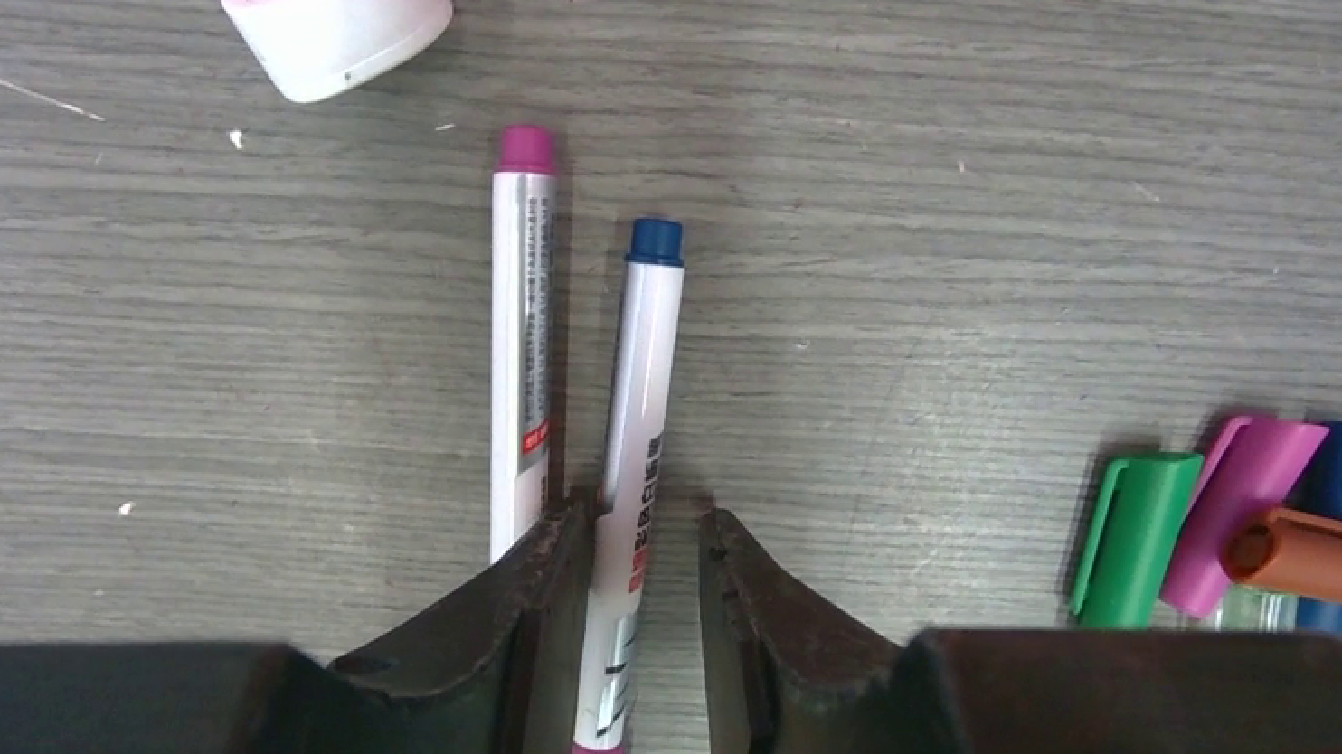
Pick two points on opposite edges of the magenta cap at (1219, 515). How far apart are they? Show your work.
Actual span ≈ 3.9 cm
Endpoints: (1165, 602), (1281, 420)
Apparent span = sqrt((1281 - 1165)^2 + (602 - 420)^2) = 216 px
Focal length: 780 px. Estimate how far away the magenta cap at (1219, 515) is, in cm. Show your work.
Distance = focal length * actual span / apparent span = 780 * 3.9 / 216 = 14.1 cm
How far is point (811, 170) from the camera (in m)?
0.139
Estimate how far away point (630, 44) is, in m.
0.134
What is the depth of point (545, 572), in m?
0.105
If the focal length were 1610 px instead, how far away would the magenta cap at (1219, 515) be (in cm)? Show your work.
Distance = focal length * actual span / apparent span = 1610 * 3.9 / 216 = 29.1 cm
